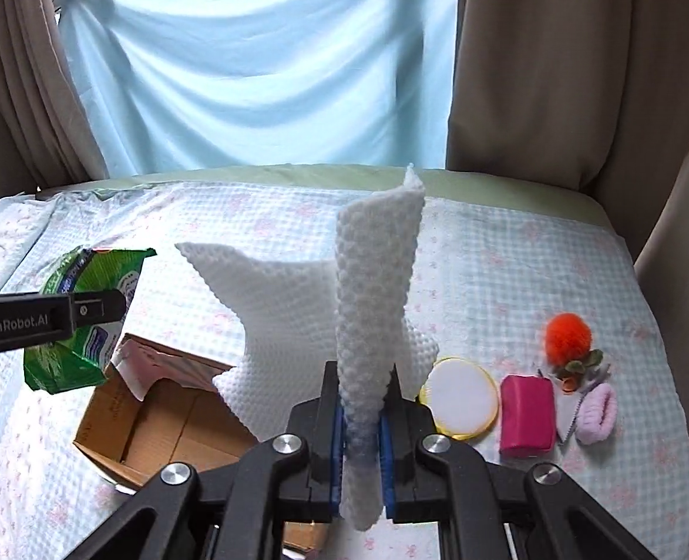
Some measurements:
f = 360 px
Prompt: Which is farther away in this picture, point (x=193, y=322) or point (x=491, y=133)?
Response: point (x=491, y=133)

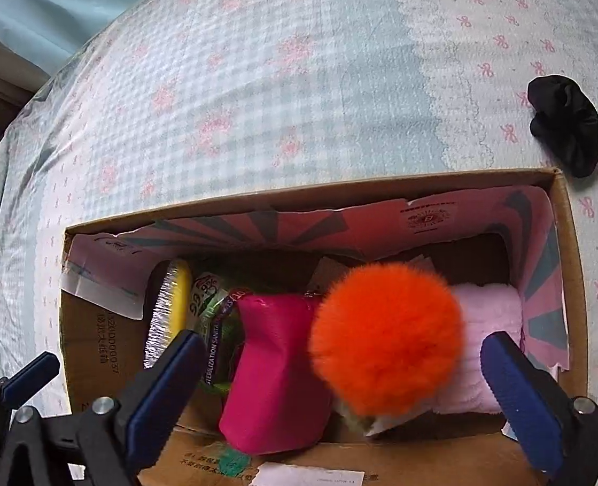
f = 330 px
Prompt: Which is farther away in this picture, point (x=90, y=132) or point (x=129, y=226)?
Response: point (x=90, y=132)

